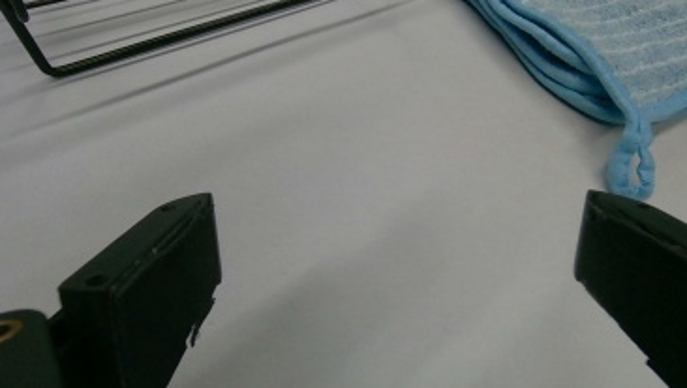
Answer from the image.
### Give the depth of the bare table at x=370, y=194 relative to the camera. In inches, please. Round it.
6 in

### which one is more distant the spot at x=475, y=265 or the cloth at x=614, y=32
The cloth at x=614, y=32

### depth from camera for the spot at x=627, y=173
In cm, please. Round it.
18 cm

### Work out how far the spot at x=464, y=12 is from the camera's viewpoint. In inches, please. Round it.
10 in

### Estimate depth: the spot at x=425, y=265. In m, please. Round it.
0.15 m

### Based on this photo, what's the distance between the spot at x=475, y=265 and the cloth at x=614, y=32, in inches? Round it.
7 in

